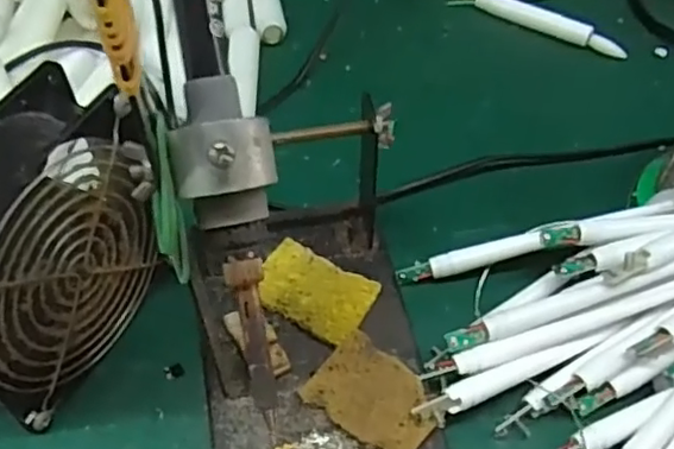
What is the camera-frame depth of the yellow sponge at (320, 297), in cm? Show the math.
Edges: (262, 266), (364, 318)
Physical size across the line of sight ≈ 5.6 cm
Apparent size = √((364 - 262)² + (318 - 266)²) = 114 px
Focal length ≈ 710 px
Depth = focal length × physical size / apparent size = 710 × 5.6 / 114 = 34.9 cm
